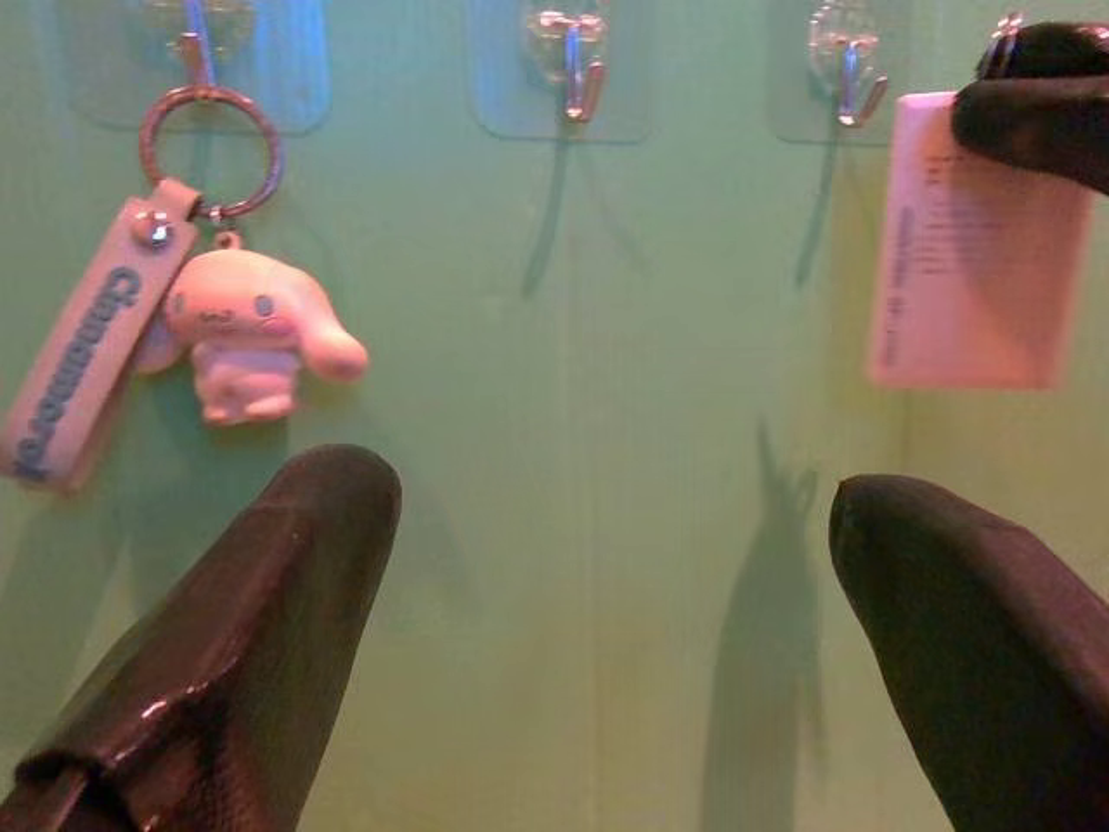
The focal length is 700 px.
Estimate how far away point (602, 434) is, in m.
0.205
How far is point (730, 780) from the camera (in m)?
0.246
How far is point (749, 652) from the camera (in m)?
0.239
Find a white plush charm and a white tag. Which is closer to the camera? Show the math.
White plush charm: pixel (252, 316), depth ~ 14.6 cm
White tag: pixel (983, 243), depth ~ 19.2 cm
Comparison: 14.6 < 19.2
Closer to the camera: white plush charm
